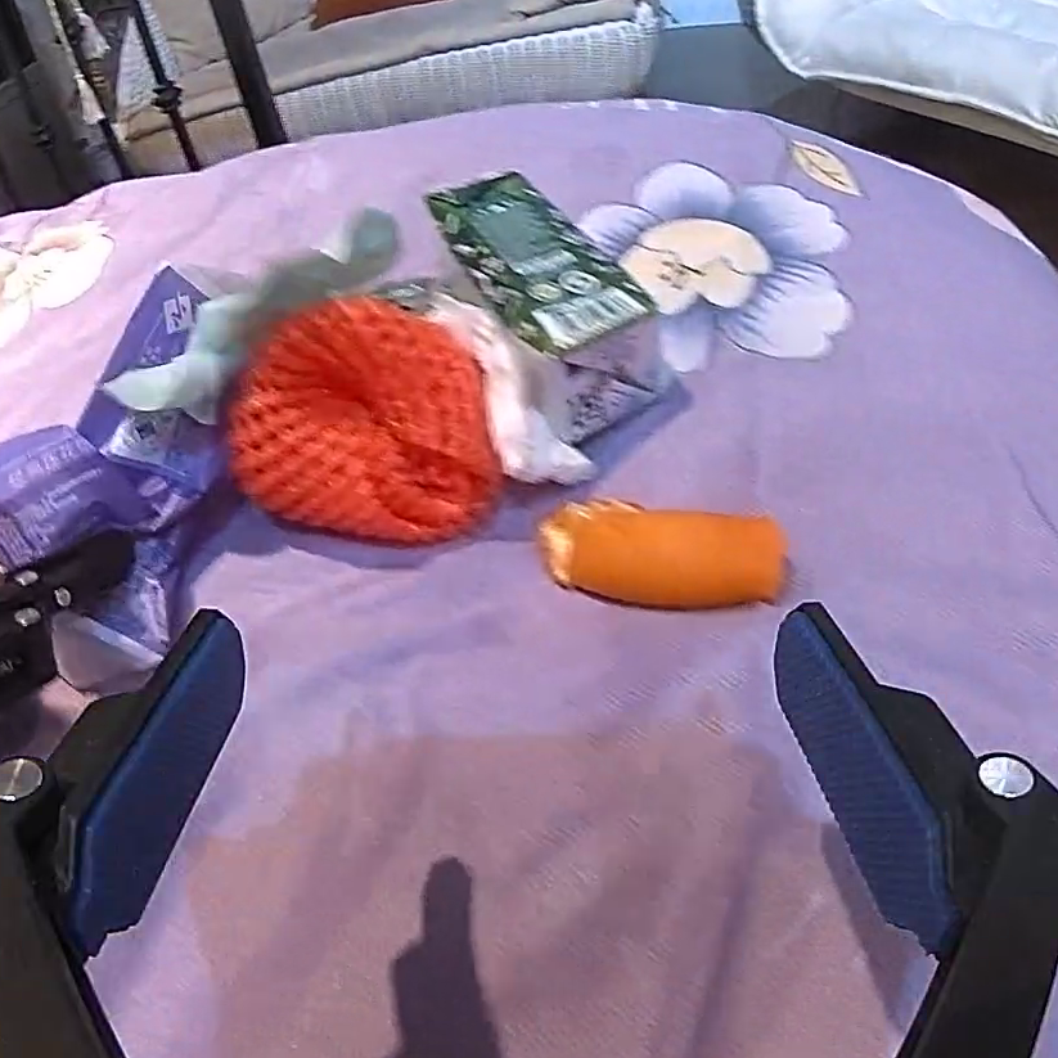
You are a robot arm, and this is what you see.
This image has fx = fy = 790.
Check whether the camera can see a purple flowered cloth. (yes/no)

Yes.

At which pixel can you see the wicker sofa, and how far away, in mm? Answer "missing" if you can't see it.

419,22, 1432 mm

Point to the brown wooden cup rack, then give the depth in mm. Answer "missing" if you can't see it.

missing

